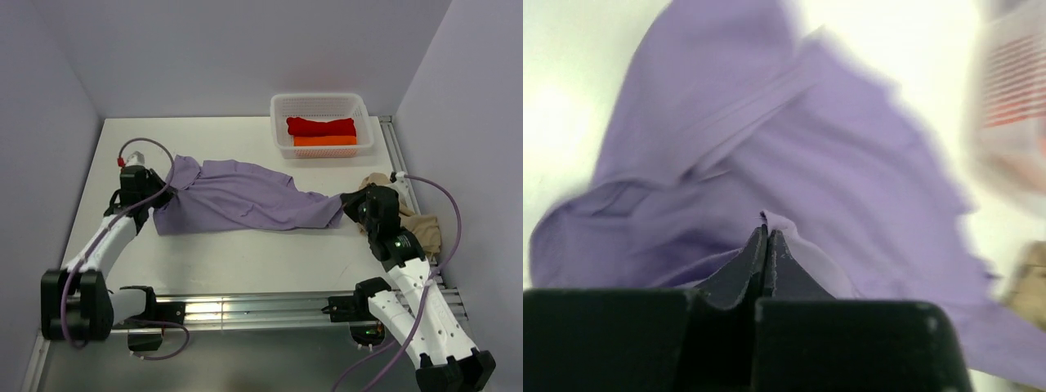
**Looking at this photo, what's the depth of the lavender cloth at (866, 188) (centimetres)? Leave out the unit.**
32.6

**Looking at this photo, what's the depth of point (646, 252) (centimetres)? Leave out the unit.**
21.6

**Looking at this photo, what's the depth of point (974, 308) (centimetres)? Leave out the unit.**
43.5

**Looking at this photo, what's the depth of point (837, 186) (centimetres)? Leave out the unit.**
30.2

**Looking at this photo, what's the depth of point (598, 23) (centimetres)? Leave out the unit.**
19.2

**Looking at this photo, what's the depth of point (684, 74) (centimetres)? Leave out the unit.**
22.1

